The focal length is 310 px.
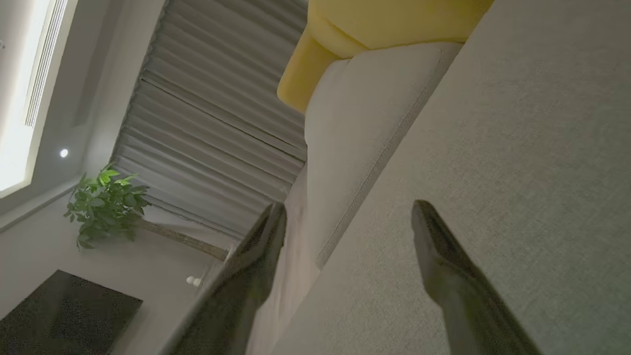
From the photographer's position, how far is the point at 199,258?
11.716 feet

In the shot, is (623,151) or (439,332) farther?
(439,332)

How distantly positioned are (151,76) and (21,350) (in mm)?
2699

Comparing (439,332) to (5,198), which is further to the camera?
(5,198)

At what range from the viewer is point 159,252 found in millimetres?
3393

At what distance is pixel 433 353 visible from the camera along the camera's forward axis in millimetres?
192

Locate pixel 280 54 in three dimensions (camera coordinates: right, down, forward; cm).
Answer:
(-37.9, -135.9, 351.4)

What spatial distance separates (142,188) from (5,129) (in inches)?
44.80

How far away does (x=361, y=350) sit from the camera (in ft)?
0.865

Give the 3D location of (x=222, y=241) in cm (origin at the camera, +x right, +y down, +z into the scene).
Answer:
(-117.2, 81.6, 404.4)

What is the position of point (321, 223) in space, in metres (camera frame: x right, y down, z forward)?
(0.014, 0.105, 0.704)

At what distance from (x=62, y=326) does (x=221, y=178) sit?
6.834ft

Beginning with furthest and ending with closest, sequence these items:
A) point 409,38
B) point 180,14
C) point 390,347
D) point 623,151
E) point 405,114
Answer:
point 180,14 → point 409,38 → point 405,114 → point 390,347 → point 623,151

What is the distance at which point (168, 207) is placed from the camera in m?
4.073

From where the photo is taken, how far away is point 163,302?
2.901 meters

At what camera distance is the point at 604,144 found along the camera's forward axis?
152 millimetres

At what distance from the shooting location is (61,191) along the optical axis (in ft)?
11.484

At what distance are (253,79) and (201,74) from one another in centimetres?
55.7

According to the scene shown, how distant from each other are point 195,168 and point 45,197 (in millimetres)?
1444

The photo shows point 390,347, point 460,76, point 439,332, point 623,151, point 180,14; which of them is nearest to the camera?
point 623,151

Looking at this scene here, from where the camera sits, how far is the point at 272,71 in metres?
3.571

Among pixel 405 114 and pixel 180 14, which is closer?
pixel 405 114

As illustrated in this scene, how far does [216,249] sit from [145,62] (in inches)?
84.53
